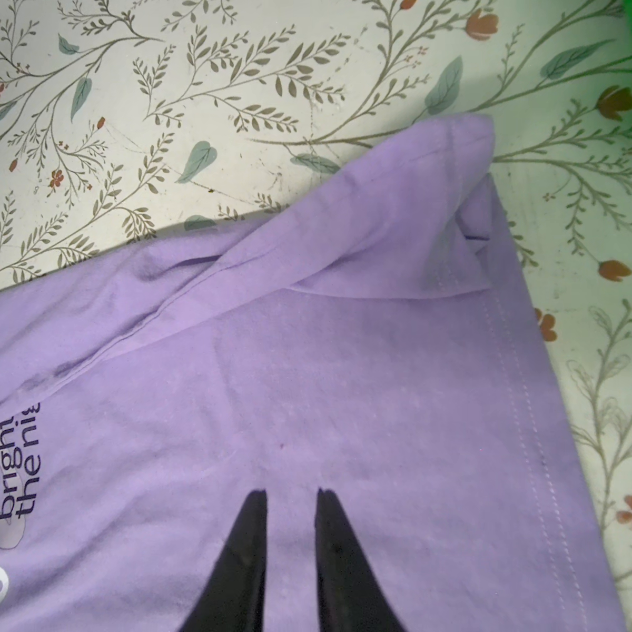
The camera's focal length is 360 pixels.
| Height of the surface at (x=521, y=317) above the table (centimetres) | 0 |
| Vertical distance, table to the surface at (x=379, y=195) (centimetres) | 3 |
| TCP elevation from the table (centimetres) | 9 |
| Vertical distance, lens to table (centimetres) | 19 |
